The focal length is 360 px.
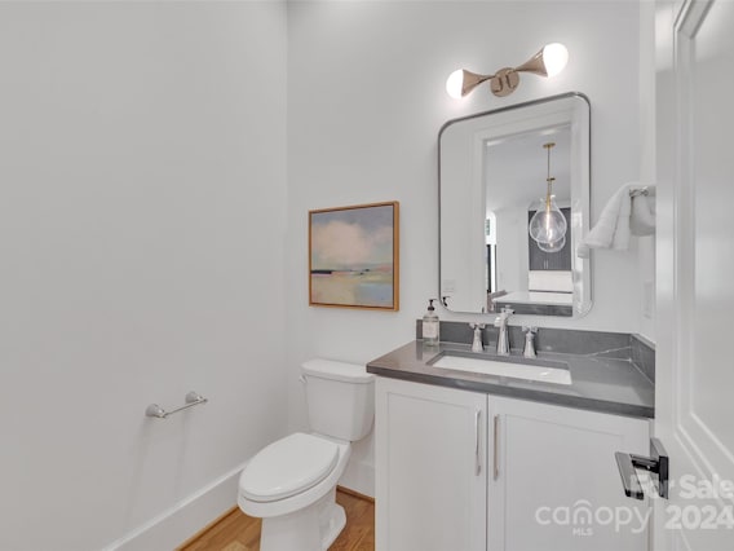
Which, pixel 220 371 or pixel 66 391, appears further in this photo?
pixel 220 371

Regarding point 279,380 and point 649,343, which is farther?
point 279,380

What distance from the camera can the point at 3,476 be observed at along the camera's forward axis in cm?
105

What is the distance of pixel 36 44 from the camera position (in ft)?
3.66

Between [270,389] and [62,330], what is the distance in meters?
1.12

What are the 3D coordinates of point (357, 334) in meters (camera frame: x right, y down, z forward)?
(-0.06, 0.32, 1.98)

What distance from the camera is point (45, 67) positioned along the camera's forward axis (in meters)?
1.14

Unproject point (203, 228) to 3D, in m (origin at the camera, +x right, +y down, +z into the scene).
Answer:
(-0.78, -0.22, 1.68)

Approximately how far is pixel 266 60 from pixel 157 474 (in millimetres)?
2176

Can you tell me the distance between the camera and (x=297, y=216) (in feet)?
7.09

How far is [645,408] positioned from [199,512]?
5.94 ft

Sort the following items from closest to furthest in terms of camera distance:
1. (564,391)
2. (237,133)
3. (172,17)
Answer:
1. (564,391)
2. (172,17)
3. (237,133)

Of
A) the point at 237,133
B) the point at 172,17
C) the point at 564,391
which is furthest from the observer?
the point at 237,133

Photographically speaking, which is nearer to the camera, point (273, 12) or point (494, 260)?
point (494, 260)

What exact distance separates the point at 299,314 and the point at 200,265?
677 mm

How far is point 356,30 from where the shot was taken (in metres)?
1.98

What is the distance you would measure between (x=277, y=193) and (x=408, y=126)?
0.84 m

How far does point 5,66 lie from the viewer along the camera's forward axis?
3.45 ft

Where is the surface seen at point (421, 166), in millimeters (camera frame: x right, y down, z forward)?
(267, -538, 1793)

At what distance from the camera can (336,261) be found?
2.01 m

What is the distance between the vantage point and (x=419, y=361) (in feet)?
4.69

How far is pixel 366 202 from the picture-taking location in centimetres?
194

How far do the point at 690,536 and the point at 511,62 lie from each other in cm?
170
